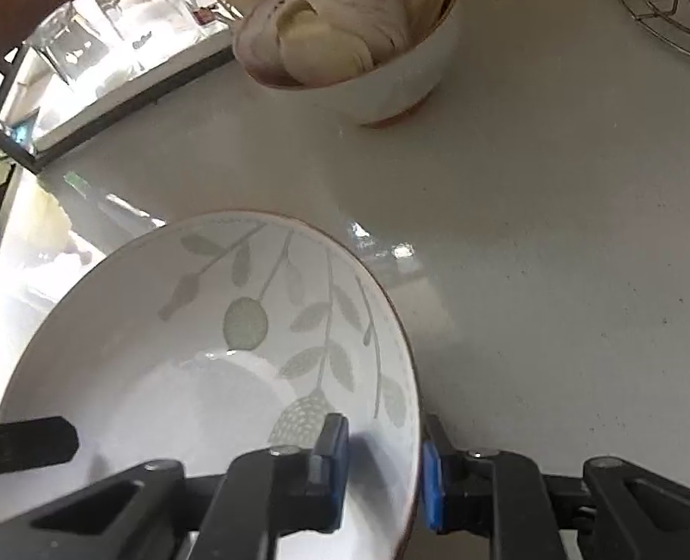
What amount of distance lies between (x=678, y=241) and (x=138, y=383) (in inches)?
9.11

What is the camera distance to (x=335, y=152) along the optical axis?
0.310 m

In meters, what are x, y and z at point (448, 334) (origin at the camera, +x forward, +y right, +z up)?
(0.236, 0.044, -0.023)

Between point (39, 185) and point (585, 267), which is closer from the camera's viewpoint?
point (585, 267)

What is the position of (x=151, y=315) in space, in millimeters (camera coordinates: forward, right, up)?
(206, -74, -13)

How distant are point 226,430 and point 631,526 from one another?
0.147 m

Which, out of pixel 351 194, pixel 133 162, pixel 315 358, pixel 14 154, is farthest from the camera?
pixel 14 154

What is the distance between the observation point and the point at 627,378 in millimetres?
197

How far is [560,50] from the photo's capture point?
282 mm

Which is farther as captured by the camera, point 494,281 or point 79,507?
point 494,281

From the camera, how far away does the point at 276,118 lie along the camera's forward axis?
34.5cm

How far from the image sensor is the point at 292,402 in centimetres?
17.9

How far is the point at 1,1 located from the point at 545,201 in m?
0.459

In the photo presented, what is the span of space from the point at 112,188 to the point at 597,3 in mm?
355

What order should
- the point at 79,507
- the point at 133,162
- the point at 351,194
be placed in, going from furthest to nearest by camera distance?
the point at 133,162 → the point at 351,194 → the point at 79,507

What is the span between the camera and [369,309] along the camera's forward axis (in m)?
0.157

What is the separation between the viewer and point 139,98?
16.24 inches

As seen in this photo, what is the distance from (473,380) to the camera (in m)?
0.223

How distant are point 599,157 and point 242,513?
0.780ft

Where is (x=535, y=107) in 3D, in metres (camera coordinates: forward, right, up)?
(0.271, 0.099, 0.091)

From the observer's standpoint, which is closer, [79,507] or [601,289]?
[79,507]

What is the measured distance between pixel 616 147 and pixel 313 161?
0.165 meters

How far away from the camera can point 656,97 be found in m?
0.245
